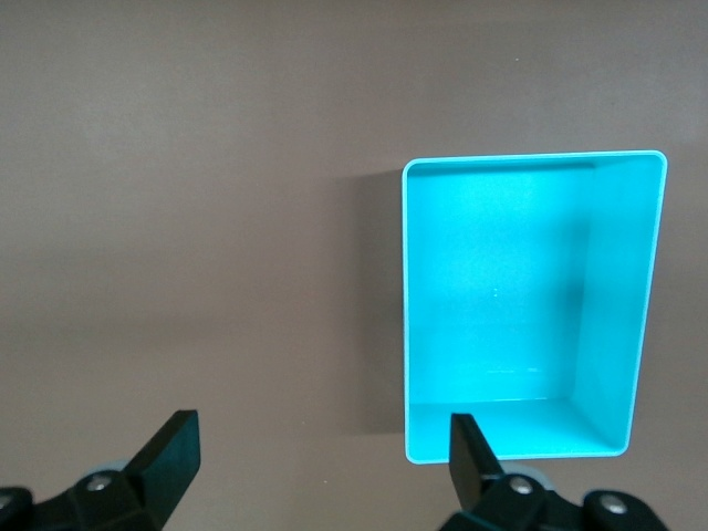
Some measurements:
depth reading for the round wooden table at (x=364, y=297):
not found
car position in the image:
can't see any car
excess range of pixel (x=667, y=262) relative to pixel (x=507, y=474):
15.8 inches
